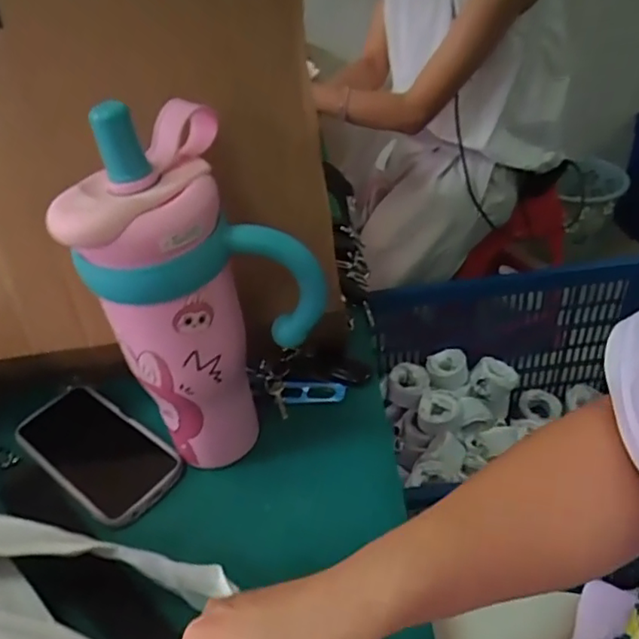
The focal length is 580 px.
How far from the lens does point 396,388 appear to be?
1.196 m

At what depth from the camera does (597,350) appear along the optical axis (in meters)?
1.297

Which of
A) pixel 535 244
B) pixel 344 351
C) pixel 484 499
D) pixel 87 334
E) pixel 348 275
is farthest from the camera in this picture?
pixel 535 244

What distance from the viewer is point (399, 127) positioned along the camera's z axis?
107.8cm

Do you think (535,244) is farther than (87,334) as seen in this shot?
Yes

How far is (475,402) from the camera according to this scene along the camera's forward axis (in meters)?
1.201

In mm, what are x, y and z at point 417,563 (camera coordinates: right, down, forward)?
(50, 124, 293)

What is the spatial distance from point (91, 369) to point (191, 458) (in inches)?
5.62

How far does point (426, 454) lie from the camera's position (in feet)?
3.664

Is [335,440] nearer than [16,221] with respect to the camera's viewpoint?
No

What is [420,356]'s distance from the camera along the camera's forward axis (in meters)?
1.271

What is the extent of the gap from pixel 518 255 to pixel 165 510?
1.436m

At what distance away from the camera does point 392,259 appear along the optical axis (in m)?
1.220

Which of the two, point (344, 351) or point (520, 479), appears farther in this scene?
point (344, 351)

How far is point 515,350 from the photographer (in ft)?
4.584

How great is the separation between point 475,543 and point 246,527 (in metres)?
0.204

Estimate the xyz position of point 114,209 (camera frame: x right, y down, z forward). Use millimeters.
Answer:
(-121, -65, 346)

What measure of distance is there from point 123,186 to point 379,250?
2.879 feet

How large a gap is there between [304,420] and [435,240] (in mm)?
741

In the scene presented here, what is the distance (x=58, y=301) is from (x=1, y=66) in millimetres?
179

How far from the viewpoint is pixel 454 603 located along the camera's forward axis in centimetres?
30.5

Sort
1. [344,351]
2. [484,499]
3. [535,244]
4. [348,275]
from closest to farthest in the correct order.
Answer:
1. [484,499]
2. [344,351]
3. [348,275]
4. [535,244]

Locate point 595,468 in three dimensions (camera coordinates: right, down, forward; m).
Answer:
(0.155, 0.083, 0.325)
